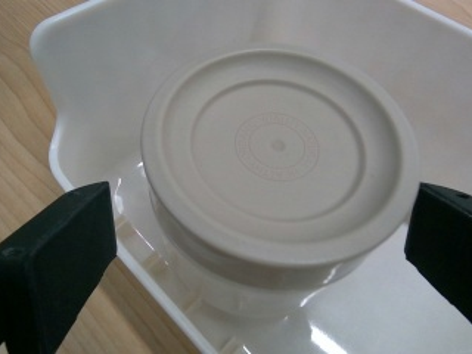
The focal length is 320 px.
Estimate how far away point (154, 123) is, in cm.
9.0
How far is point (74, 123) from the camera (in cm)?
13.8
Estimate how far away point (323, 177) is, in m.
0.09
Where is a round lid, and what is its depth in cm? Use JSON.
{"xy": [280, 158], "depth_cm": 9.3}
